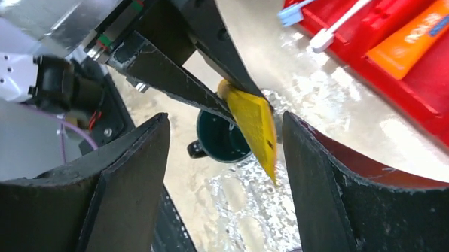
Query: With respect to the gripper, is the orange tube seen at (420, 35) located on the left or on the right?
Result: The orange tube seen at (420, 35)? right.
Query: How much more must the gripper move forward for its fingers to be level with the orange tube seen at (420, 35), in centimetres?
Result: 16.4 centimetres along the approach axis.
